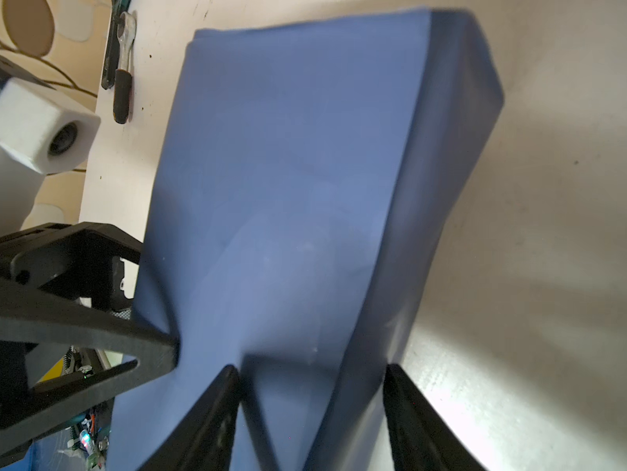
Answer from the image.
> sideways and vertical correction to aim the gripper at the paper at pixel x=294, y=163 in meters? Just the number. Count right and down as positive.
[-0.004, -0.068]
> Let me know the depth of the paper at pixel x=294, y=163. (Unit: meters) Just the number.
0.080
